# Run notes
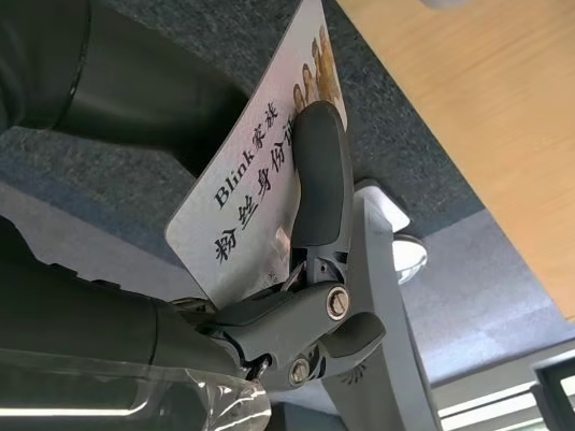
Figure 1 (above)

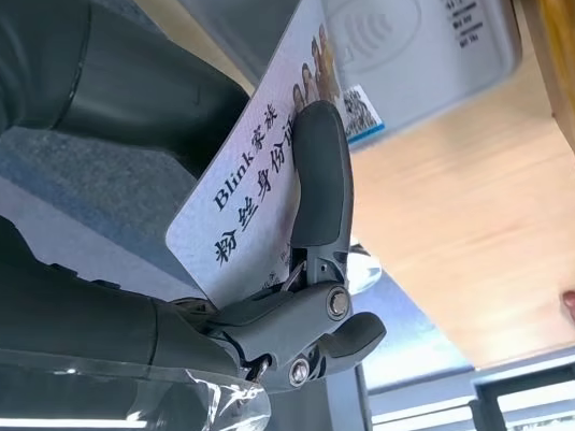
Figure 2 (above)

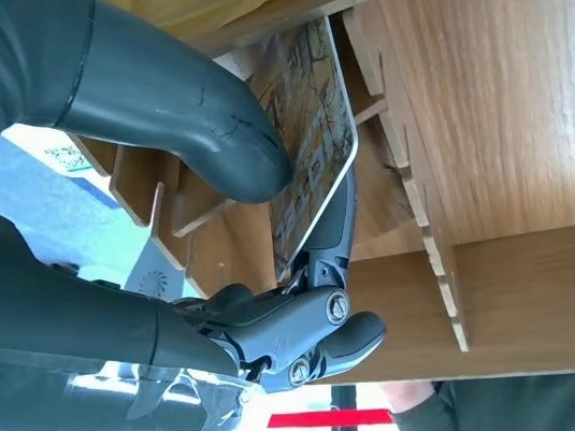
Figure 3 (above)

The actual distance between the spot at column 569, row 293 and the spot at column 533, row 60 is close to 0.109 meters.
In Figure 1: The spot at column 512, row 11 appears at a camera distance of 0.206 meters.
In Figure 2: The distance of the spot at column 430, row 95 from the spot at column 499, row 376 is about 3.304 meters.
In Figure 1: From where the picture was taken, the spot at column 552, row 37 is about 0.218 meters away.
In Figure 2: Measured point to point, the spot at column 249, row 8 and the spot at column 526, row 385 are 3.406 meters apart.
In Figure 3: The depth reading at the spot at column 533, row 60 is 0.167 meters.
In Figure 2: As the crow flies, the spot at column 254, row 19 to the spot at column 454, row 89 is 0.079 meters.
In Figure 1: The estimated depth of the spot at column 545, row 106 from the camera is 0.253 meters.
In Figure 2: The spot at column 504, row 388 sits 2.982 meters from the camera.
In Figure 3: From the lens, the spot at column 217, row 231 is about 0.227 meters away.
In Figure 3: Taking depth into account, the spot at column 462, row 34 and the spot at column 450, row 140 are 0.045 meters apart.
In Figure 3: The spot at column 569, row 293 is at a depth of 0.209 meters.
